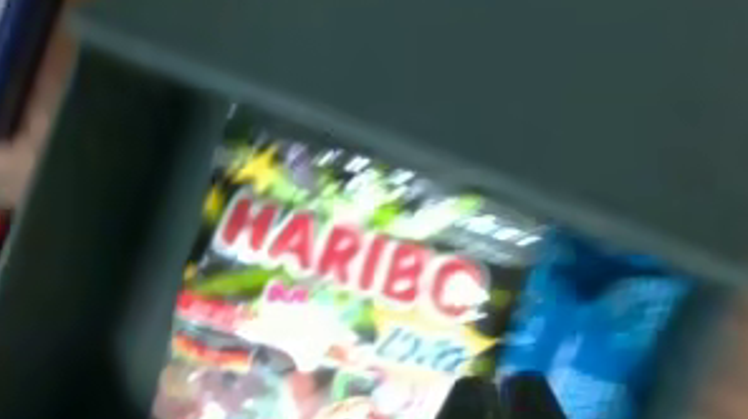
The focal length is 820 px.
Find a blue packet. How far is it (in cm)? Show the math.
Location: (600, 326)
Edges: (510, 322), (652, 381)
Size in the image = sqrt((652 - 510)**2 + (381 - 322)**2) = 154 px
Physical size ~ 4.8 cm
Depth = focal length * physical size / size in the image = 820 * 4.8 / 154 = 25.6 cm
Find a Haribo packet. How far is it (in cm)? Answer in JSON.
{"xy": [319, 354], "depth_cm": 28.3}
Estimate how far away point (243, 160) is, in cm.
29.8
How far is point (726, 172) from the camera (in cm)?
23.2
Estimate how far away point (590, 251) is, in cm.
26.2
